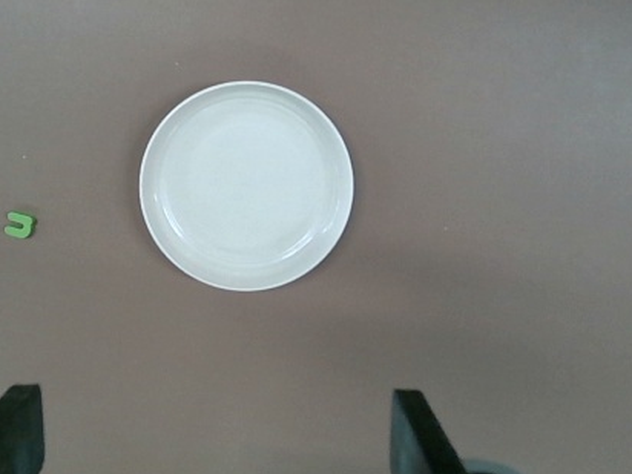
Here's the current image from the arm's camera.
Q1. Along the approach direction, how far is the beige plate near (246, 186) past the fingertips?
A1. It's 41 cm.

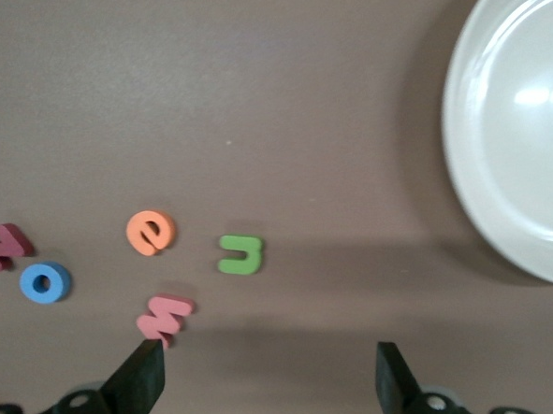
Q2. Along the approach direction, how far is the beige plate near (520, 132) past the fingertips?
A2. It's 5 cm.

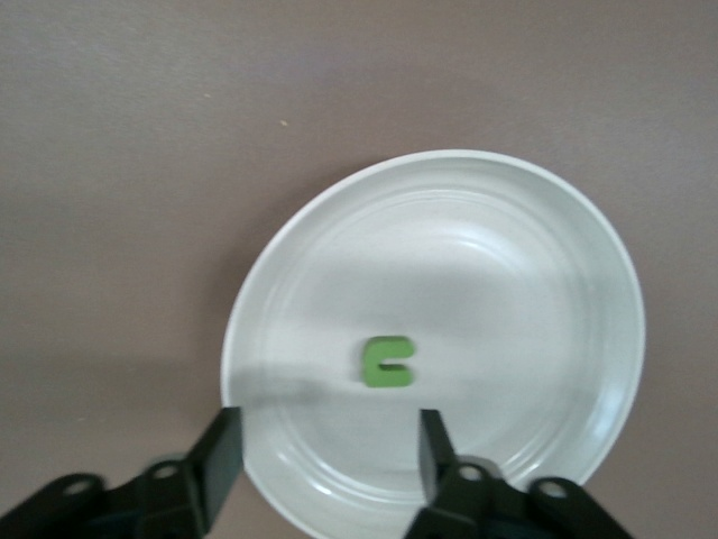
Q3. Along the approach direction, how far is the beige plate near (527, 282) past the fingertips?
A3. It's 5 cm.

